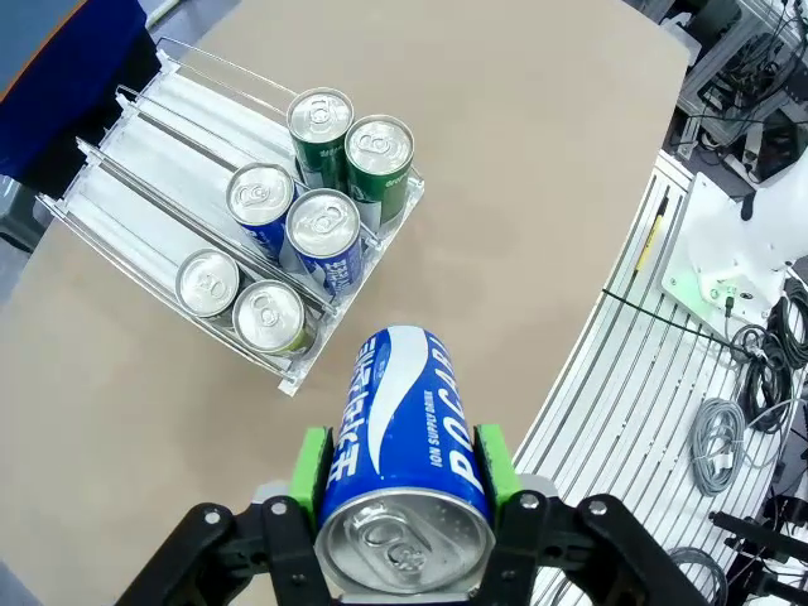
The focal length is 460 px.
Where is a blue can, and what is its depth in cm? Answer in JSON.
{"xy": [404, 404], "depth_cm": 14.0}
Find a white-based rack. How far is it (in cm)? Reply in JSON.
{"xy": [139, 166], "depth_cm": 44.7}
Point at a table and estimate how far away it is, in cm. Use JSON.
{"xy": [530, 190], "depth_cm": 48.2}
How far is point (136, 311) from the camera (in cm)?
42.4
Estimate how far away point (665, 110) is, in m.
0.525
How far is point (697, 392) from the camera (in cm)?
59.9
